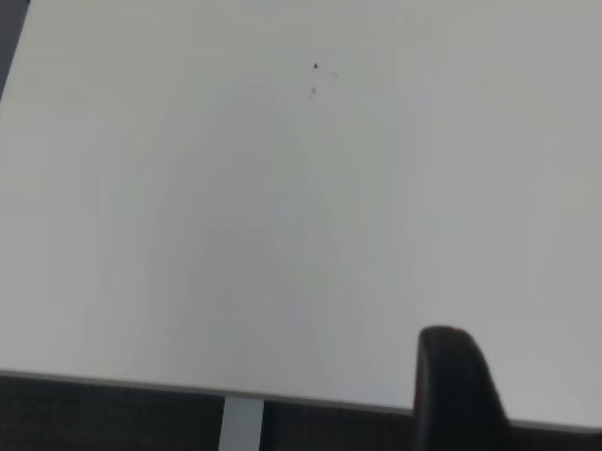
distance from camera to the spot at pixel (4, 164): 532 millimeters.
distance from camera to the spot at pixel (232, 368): 470 millimeters.
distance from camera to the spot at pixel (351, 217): 511 millimeters.
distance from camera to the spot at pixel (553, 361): 469 millimeters.
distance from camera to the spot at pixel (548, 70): 557 millimeters.
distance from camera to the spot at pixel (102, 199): 519 millimeters.
